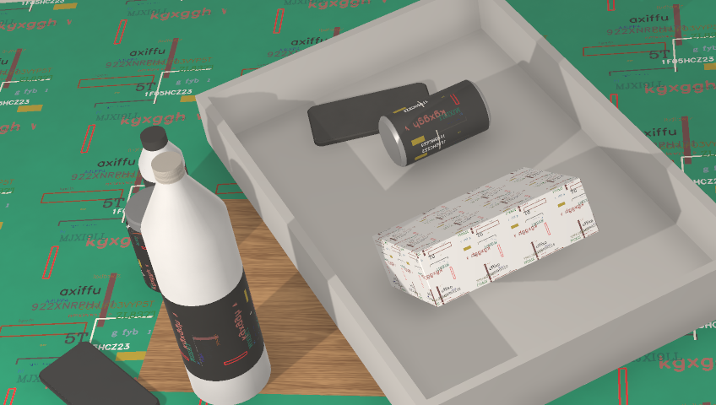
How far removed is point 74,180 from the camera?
214.1cm

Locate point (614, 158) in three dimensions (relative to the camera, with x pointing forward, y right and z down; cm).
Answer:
(200.9, 29.9, -5.2)

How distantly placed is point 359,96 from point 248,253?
0.28 metres

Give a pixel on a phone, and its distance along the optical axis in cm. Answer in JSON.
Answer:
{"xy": [359, 113], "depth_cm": 213.5}

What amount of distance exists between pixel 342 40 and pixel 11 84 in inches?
18.71

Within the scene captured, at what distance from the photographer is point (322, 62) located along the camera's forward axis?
2.15 meters

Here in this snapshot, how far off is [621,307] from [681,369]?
0.317 feet

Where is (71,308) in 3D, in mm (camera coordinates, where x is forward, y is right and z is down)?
(1975, -329, 122)

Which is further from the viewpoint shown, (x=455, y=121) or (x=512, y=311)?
(x=455, y=121)

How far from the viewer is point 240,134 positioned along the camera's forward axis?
2.15 metres

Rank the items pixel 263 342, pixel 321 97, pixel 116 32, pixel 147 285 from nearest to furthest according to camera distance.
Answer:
pixel 263 342
pixel 147 285
pixel 321 97
pixel 116 32

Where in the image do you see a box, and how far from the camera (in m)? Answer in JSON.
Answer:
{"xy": [485, 234], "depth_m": 1.782}

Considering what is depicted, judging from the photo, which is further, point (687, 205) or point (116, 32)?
point (116, 32)

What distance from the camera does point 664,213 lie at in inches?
76.28

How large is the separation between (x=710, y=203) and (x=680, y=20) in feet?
1.40

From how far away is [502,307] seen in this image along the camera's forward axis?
187.0 cm

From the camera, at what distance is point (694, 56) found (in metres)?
2.13

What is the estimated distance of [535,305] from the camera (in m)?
1.87

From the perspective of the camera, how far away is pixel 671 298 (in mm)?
1759
